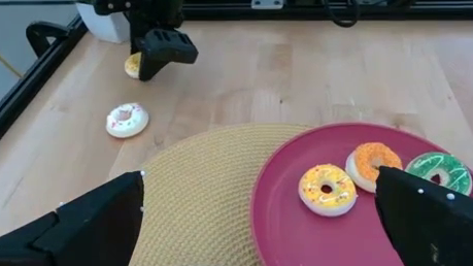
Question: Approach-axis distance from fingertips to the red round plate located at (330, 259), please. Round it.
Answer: 11 centimeters

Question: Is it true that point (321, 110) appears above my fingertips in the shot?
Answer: yes

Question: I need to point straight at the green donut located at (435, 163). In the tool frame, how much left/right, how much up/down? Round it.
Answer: right 17 centimeters, then down 8 centimeters

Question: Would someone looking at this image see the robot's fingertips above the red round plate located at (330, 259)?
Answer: yes

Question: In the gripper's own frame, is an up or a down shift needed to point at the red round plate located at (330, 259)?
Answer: down

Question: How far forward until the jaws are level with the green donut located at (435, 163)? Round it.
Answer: 16 centimeters

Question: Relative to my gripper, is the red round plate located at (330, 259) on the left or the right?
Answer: right

